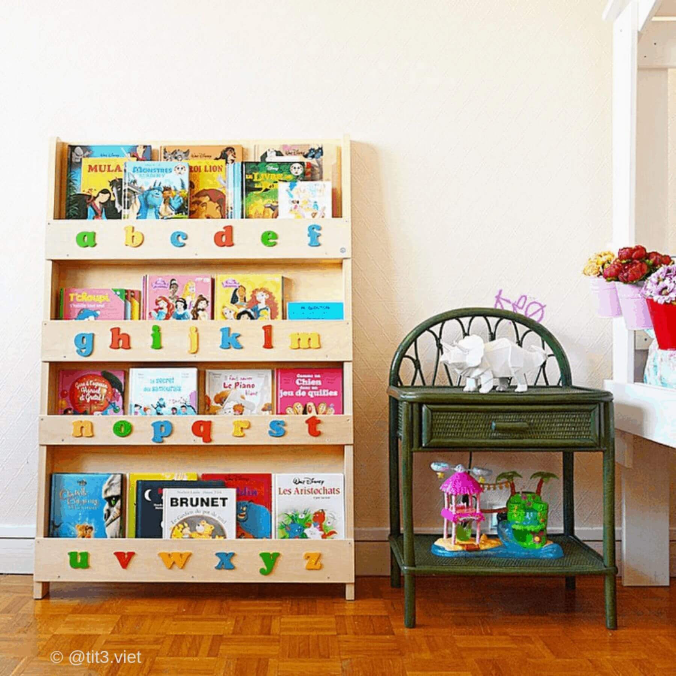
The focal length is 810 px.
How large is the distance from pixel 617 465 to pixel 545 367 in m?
0.38

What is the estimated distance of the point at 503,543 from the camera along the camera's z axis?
2.24m

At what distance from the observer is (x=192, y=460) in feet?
8.17

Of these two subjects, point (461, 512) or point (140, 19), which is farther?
point (140, 19)

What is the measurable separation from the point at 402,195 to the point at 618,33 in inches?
32.1

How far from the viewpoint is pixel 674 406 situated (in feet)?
6.43

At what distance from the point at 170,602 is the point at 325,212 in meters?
1.21

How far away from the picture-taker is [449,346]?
2.18 m

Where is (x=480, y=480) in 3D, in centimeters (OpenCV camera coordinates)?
(40, 40, 227)

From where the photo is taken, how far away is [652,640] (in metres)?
1.98

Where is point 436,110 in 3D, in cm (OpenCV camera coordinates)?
(31, -73, 258)

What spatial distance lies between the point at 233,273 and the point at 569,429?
44.1 inches

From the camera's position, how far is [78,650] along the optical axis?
1884 mm

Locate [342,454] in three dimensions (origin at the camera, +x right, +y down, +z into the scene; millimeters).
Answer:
(14, 359, 2494)

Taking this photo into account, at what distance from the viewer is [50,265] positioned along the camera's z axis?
7.88 ft

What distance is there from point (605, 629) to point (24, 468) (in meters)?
1.78

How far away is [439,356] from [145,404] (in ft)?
2.99

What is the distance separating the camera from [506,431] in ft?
6.75

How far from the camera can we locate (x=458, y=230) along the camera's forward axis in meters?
2.57
